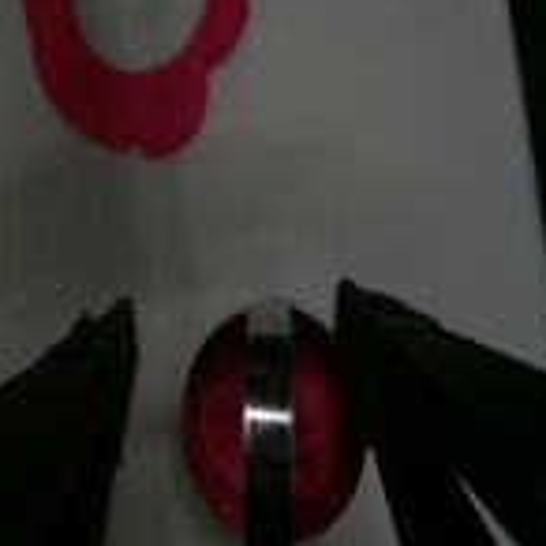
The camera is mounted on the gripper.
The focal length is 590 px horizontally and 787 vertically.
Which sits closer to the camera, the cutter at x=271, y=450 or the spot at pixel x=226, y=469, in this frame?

cutter at x=271, y=450

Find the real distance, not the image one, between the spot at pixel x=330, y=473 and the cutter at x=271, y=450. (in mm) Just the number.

49

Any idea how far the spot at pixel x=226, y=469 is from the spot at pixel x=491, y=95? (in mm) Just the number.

124

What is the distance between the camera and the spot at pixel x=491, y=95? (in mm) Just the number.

197

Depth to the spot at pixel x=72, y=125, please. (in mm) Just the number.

194

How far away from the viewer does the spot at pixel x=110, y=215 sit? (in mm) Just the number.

194

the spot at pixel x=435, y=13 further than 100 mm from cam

Yes

